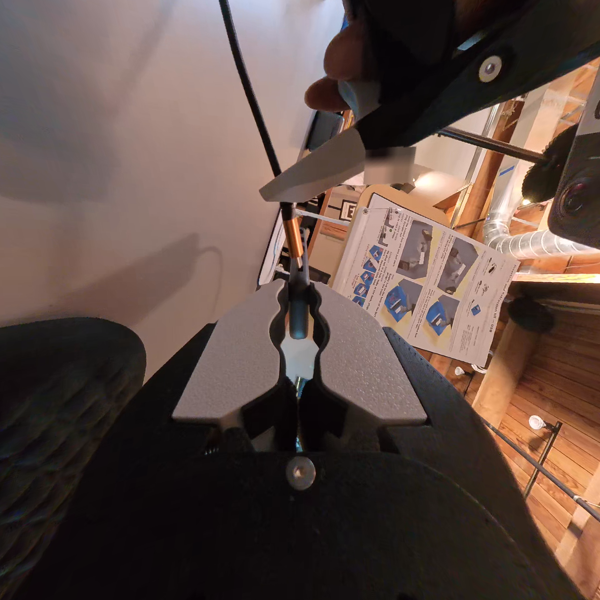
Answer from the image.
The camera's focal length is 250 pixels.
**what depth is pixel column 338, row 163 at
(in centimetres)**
9.5 cm

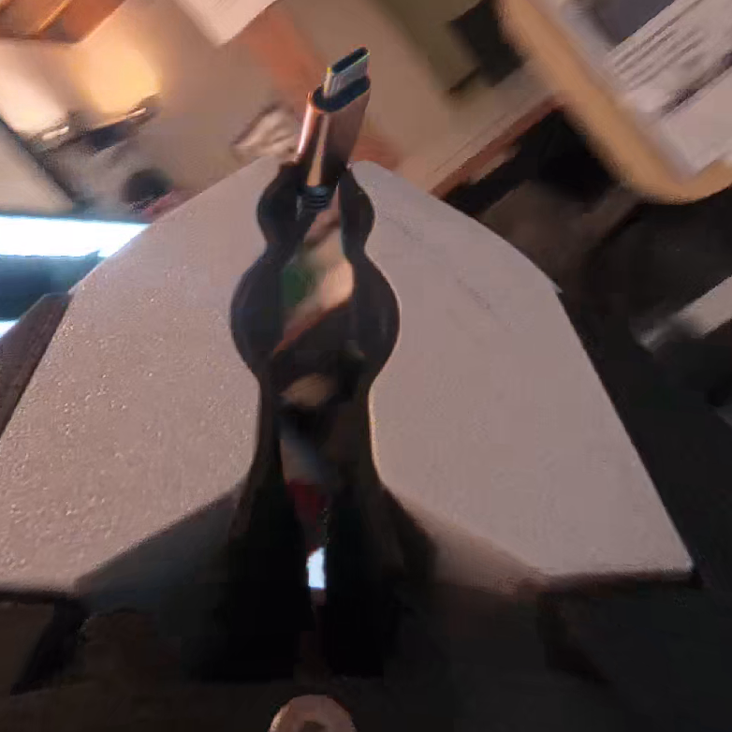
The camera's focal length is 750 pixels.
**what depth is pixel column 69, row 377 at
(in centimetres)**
8.3 cm

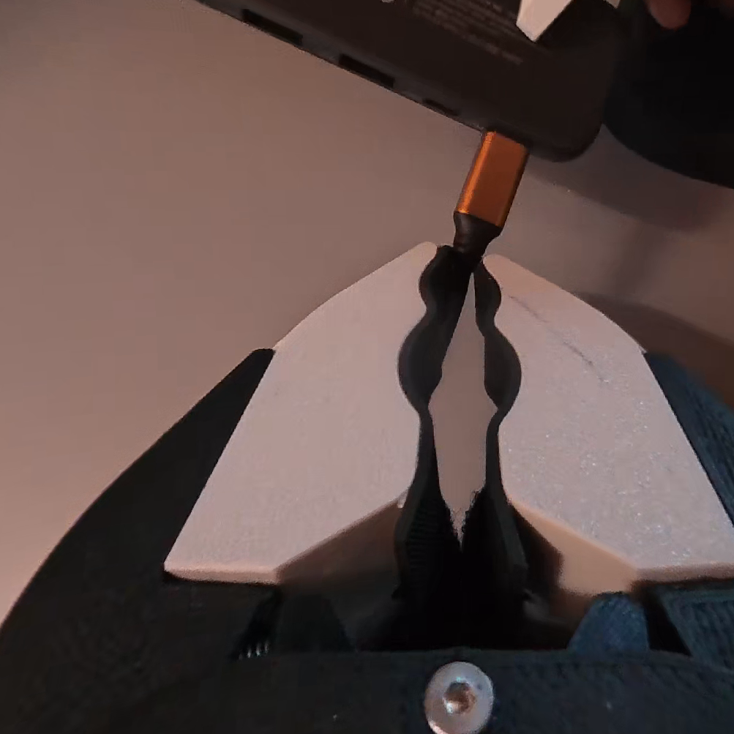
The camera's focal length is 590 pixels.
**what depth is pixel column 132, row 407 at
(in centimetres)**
21.6 cm

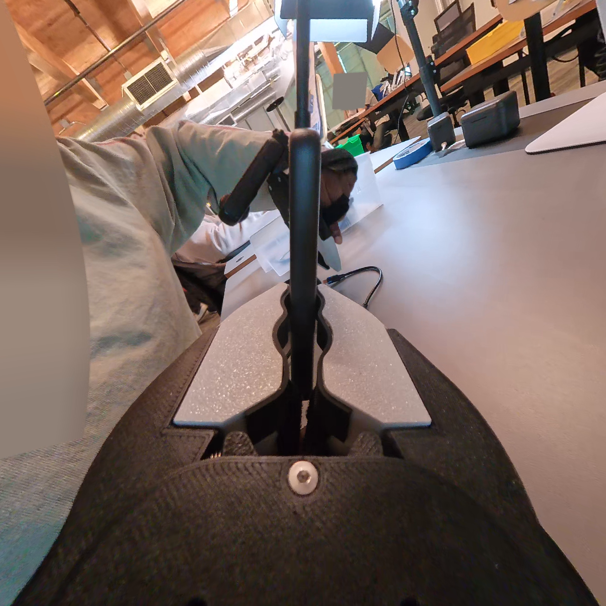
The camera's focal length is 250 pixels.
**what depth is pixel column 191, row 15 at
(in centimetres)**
375.0 cm

